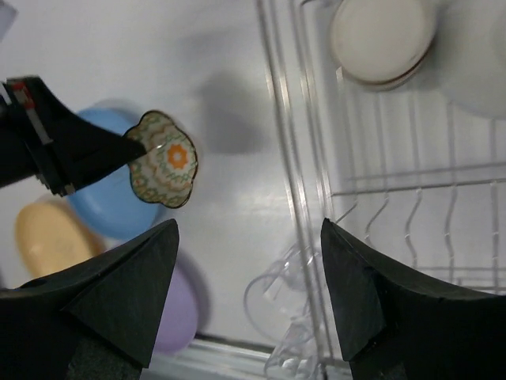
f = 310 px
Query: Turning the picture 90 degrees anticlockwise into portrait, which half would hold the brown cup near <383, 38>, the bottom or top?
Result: top
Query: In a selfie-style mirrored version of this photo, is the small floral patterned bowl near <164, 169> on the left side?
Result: no
